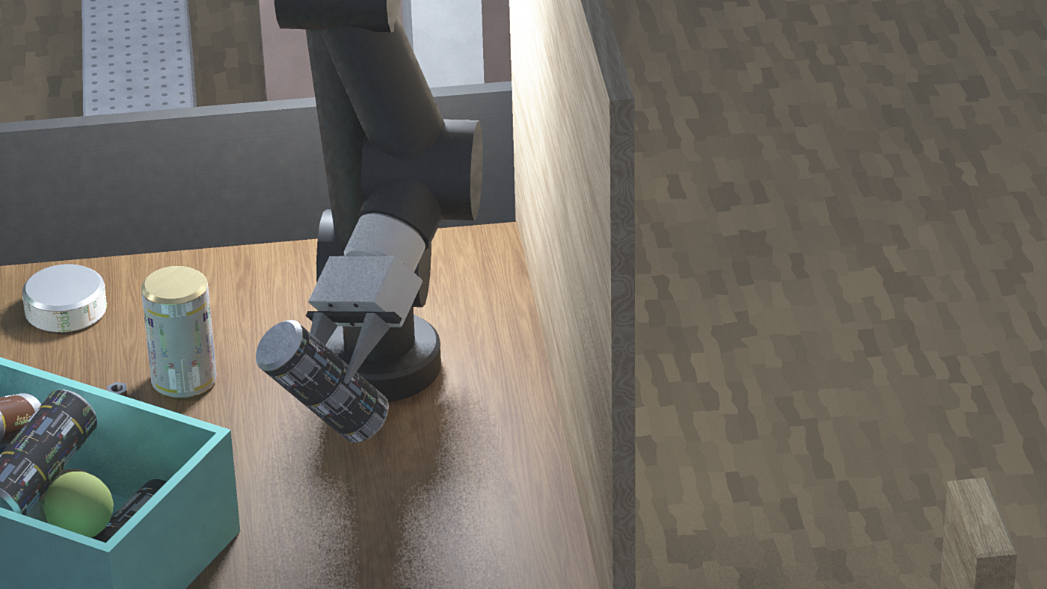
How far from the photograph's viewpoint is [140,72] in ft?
16.382

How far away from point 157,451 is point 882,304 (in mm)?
2154

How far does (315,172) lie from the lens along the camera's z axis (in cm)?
342.5

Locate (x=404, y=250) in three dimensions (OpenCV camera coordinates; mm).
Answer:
(-108, -40, 2825)

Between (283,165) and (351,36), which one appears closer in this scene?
(351,36)

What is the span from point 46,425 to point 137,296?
44.4cm

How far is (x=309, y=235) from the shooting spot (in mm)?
3471

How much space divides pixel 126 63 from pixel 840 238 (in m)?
1.192

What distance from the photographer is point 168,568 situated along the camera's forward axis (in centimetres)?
283.4

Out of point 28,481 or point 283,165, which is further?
point 283,165

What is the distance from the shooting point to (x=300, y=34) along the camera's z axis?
17.029 feet

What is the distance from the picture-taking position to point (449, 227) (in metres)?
3.368

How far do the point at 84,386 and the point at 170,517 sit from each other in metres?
0.194

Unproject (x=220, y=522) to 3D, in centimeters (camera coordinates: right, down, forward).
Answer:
(-28.4, 21.3, 290.1)

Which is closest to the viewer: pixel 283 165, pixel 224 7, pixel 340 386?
pixel 340 386

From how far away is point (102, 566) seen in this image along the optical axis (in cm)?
274.4

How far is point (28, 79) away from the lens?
5.511 m

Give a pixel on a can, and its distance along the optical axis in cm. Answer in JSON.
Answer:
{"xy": [43, 449], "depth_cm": 283.1}
